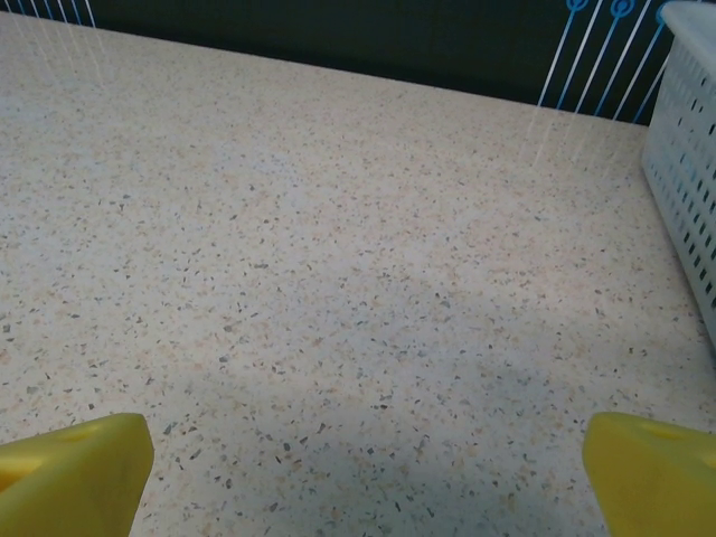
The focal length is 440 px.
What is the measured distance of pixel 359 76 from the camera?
0.43 m

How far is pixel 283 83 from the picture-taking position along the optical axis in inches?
16.07

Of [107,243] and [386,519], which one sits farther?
[107,243]

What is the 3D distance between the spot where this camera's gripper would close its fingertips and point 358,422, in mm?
92

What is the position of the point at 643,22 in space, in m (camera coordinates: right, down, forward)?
(0.243, -0.214, 0.370)

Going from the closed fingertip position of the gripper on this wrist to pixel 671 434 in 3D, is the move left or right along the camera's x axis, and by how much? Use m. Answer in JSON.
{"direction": "right", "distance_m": 0.054}

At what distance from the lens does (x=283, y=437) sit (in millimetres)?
174

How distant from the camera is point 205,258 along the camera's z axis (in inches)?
9.45

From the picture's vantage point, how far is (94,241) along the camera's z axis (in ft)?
0.80

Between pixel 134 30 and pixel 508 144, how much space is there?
434mm

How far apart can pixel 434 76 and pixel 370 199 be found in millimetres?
227

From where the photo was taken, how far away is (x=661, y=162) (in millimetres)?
296

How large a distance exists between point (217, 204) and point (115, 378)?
127mm

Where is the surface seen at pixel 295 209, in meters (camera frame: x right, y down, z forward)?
(-0.040, -0.040, 0.276)

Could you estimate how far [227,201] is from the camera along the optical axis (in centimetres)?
27.7

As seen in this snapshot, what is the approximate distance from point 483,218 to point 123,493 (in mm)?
249

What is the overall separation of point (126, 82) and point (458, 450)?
15.98 inches

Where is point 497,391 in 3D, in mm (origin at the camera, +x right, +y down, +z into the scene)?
(62, 53, 196)

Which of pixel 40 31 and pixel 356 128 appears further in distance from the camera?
pixel 40 31

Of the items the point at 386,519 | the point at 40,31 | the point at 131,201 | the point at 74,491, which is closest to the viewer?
the point at 74,491

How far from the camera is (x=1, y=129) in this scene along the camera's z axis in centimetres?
31.9

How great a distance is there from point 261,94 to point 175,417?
1.001ft

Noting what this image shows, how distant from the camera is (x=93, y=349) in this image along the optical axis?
0.20 meters

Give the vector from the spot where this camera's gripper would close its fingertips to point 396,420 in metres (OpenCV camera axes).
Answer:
(0.014, 0.027, 0.090)

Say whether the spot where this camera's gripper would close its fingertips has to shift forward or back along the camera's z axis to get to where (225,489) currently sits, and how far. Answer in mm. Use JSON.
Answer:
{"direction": "forward", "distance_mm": 66}

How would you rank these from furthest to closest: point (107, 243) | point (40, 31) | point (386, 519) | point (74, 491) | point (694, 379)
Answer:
1. point (40, 31)
2. point (107, 243)
3. point (694, 379)
4. point (386, 519)
5. point (74, 491)

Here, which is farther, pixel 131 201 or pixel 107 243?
pixel 131 201
